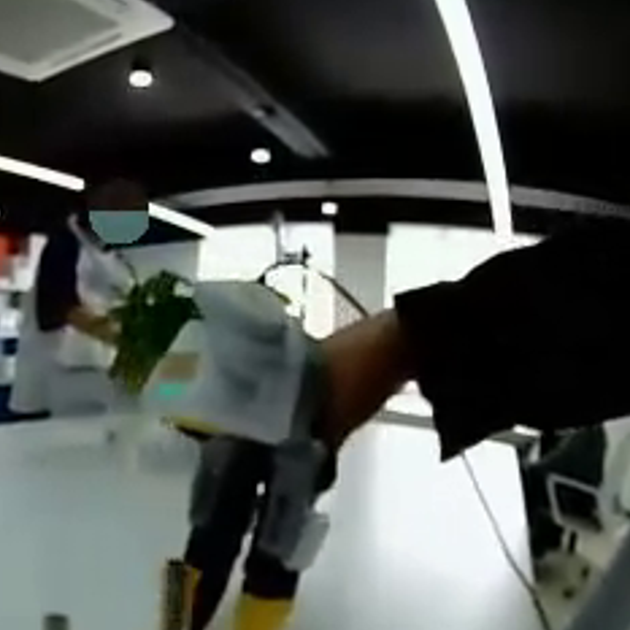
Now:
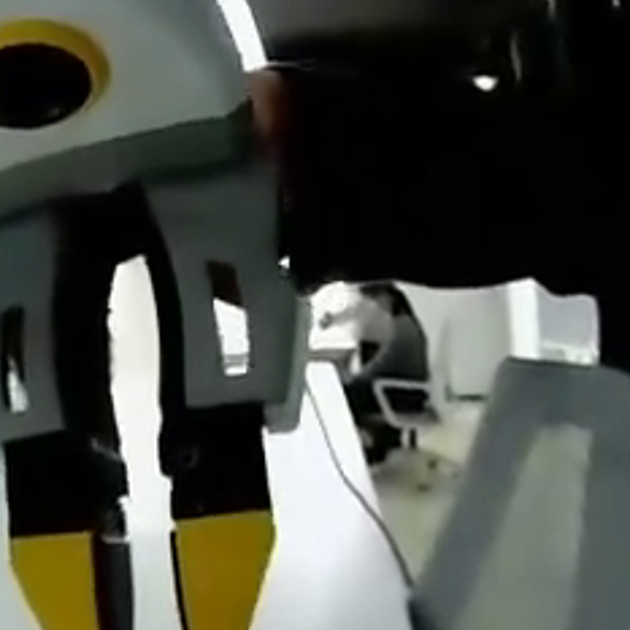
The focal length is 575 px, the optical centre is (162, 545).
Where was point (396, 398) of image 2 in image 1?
[564, 497]
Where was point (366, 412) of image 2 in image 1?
[536, 502]
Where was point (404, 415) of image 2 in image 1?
[569, 516]
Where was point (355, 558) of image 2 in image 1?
[501, 617]
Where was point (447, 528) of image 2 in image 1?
[588, 604]
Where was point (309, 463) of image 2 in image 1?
[476, 529]
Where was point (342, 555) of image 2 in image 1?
[490, 612]
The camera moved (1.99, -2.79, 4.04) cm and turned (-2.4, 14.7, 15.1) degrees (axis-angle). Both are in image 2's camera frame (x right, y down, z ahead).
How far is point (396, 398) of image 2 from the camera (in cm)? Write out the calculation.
Same point in image 1: (564, 497)
Lens distortion: too large to triangulate
Depth by eye ≈ 301.7 cm
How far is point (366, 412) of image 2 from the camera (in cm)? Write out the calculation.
Same point in image 1: (536, 502)
Lens distortion: too large to triangulate
Depth by eye ≈ 312.8 cm
